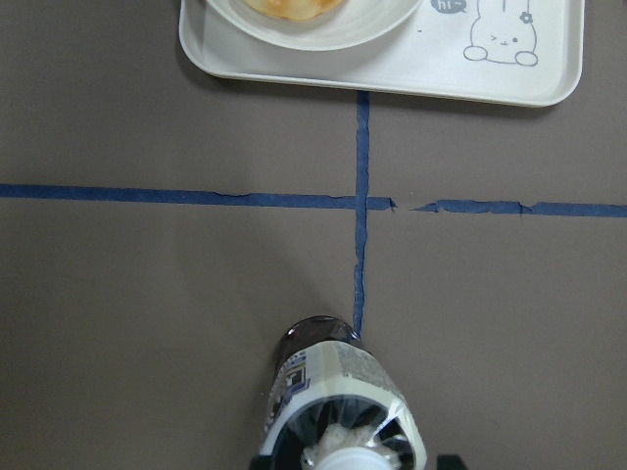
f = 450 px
distance camera to the point at 330,259 = 348 millimeters
depth of the point at 45,218 = 338 millimeters
sensor-to-point at 26,374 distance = 333 millimeters
depth of the point at 191,132 = 346 millimeters
the point at 423,184 range from camera = 354 millimeters
est. distance the point at 45,218 to the point at 423,184 = 288 millimeters
